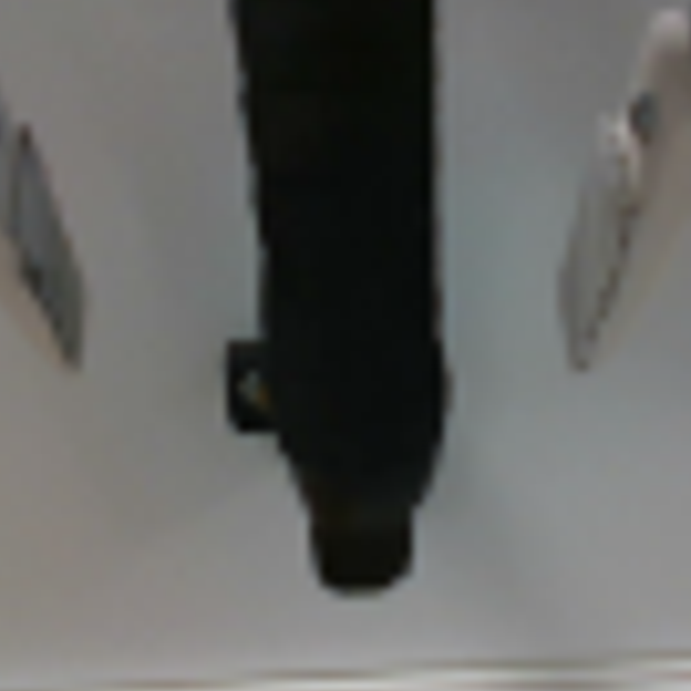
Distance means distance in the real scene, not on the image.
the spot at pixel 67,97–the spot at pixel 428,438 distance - 10.7cm
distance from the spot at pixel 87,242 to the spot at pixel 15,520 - 8.0cm
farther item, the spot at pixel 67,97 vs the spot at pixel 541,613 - the spot at pixel 541,613
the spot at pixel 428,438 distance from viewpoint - 17.3cm
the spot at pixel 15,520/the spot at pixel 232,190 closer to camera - the spot at pixel 232,190
